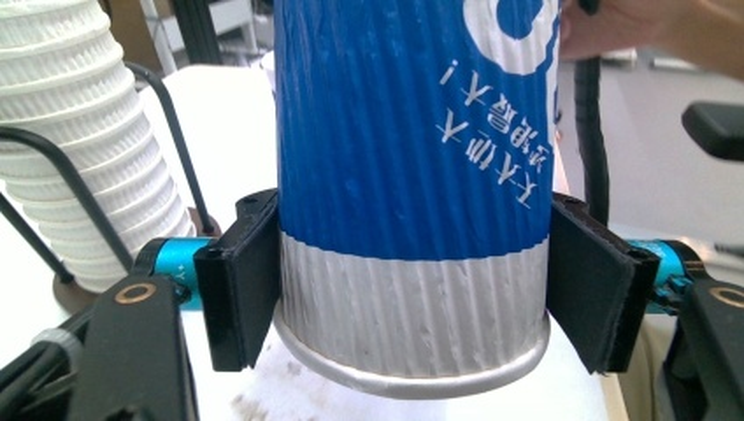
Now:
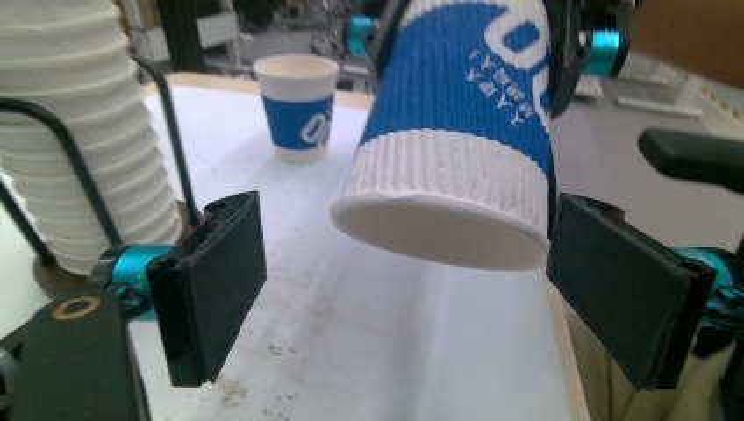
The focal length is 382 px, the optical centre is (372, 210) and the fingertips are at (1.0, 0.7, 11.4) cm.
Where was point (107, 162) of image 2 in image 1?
[111, 182]
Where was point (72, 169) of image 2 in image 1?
[74, 193]
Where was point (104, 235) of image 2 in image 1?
[114, 255]
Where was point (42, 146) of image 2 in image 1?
[42, 171]
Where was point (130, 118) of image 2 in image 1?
[132, 132]
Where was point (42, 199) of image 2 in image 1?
[51, 223]
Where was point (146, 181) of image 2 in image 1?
[154, 196]
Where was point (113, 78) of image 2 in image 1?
[108, 93]
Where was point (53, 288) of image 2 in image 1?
[72, 306]
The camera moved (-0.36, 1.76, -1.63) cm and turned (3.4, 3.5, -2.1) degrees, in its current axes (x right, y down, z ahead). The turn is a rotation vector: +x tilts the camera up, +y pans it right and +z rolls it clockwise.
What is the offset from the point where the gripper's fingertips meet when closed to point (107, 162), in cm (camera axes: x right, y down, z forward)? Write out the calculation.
Same point in image 1: (111, 182)
Lens distortion: small
With the camera's turn undone = (111, 182) rotated by (-3.4, -3.5, 2.1) degrees = (77, 194)
Shift in y = 194 - 162 = 32 px
Pixels from centre = 194 - 210 = -16 px
Depth = (focal length * move down - pixels from centre * move ahead) / shift = (382 * 1.76 - (-16) * (-1.63)) / 32 = (672.32 - 26.08) / 32 = 646.24 / 32 = 20.2 cm
Right of the camera = (x - centre x) * depth / focal length = (107 - 372) * 20.2 / 382 = -14.0 cm
Down from the camera = (y - centre y) * depth / focal length = (162 - 210) * 20.2 / 382 = -2.5 cm
From the fingertips = (right, down, depth) - fingertips = (-14.0, -2.5, 20.2) - (1.0, 0.7, 11.4) = (-15.0, -3.2, 8.8) cm
If I closed now, would that point be between the fingertips? no
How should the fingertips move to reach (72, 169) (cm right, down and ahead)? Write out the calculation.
Same point in image 1: (74, 193)
Lens distortion: small
With the camera's turn undone = (74, 193) rotated by (-3.4, -3.5, 2.1) degrees = (36, 203)
Shift in x = 36 - 72 = -36 px
Pixels from centre = 36 - 372 = -336 px
Depth = (focal length * move right - pixels from centre * move ahead) / shift = (382 * (-0.36) - (-336) * (-1.63)) / (-36) = (-137.52 - 547.68) / (-36) = -685.2 / (-36) = 19.0 cm
Right of the camera ≈ -15.1 cm
Down from the camera ≈ -2.1 cm
From the fingertips = (right, down, depth) - fingertips = (-15.1, -2.1, 19.0) - (1.0, 0.7, 11.4) = (-16.1, -2.8, 7.6) cm
If I closed now, would that point be between the fingertips? no
